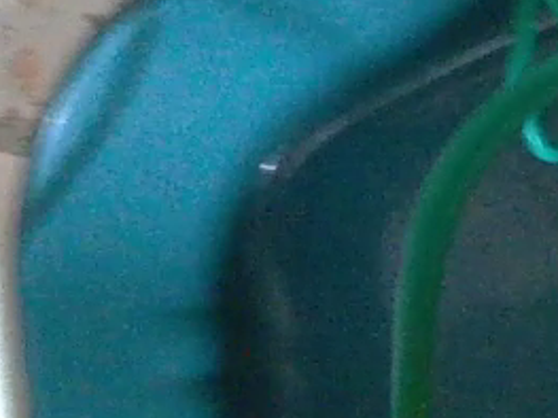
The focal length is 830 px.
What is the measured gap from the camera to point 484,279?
0.176 meters

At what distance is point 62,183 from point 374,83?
7.1cm

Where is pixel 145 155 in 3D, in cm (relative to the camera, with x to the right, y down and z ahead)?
(-2.8, -1.1, 18.0)

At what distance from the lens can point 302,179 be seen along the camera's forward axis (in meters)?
0.207

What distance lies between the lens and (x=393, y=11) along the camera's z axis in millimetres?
165

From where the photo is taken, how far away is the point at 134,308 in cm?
19.0

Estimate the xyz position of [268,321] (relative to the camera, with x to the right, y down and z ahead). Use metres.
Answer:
(-0.002, 0.028, 0.210)

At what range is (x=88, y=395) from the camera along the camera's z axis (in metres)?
0.178

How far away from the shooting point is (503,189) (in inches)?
6.86

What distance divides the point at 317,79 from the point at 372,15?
0.080ft

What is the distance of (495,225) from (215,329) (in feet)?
0.241

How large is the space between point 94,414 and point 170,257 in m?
0.039

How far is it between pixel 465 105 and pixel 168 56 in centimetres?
6.4

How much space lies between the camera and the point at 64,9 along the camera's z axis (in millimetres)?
288

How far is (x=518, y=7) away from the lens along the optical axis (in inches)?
6.49

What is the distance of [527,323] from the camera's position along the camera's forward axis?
169 mm

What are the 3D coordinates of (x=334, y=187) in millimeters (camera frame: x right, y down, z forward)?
(14, -5, 202)
